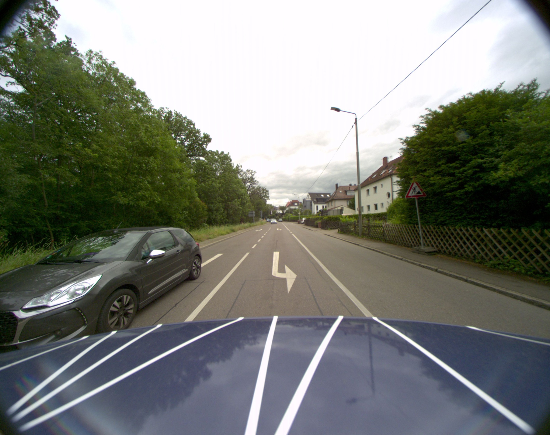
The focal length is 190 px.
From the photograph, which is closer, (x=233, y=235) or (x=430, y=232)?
(x=430, y=232)

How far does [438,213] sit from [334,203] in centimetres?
4892

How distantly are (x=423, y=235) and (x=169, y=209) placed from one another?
774 inches

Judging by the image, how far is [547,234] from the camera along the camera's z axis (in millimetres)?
4977

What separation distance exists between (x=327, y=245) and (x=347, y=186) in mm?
51713

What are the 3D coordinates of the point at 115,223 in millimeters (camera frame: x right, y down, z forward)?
(-11688, 261, 14104)

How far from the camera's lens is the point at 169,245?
4194 millimetres

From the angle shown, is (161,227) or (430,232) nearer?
(430,232)

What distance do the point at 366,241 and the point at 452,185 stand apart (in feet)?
21.8

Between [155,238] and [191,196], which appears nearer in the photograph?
[155,238]

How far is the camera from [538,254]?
4.30 metres

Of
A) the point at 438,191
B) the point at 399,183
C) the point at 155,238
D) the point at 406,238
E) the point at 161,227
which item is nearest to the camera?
the point at 155,238

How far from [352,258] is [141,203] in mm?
14324

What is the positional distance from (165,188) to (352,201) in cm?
3784

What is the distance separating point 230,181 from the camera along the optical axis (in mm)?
34474

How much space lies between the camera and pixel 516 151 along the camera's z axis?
476 centimetres

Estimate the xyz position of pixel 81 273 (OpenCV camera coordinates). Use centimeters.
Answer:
(-285, 79, 282)

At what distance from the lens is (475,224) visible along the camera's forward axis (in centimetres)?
603

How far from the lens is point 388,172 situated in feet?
95.1

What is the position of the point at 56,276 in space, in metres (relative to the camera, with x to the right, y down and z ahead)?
(-3.13, 0.81, 2.76)

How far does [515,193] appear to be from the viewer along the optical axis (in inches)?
195

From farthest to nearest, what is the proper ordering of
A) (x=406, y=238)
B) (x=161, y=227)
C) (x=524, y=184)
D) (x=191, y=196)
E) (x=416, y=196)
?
(x=191, y=196)
(x=161, y=227)
(x=406, y=238)
(x=416, y=196)
(x=524, y=184)

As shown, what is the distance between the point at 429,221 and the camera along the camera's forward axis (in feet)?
24.8
